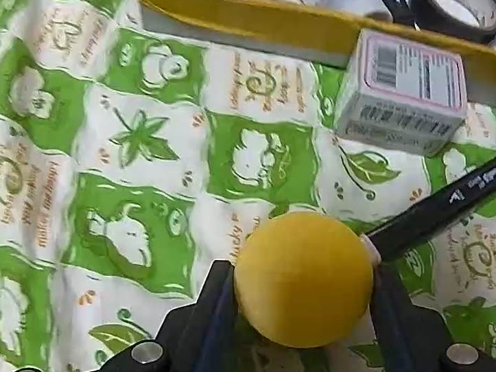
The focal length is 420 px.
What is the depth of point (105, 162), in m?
0.144
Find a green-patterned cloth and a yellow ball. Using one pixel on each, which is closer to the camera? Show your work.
Green-patterned cloth: pixel (54, 188), depth: about 12.8 cm
Yellow ball: pixel (302, 269), depth: about 10.7 cm
Depths: 10.7 < 12.8
Closer to the camera: yellow ball
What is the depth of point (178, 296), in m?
0.130
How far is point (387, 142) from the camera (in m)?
0.181
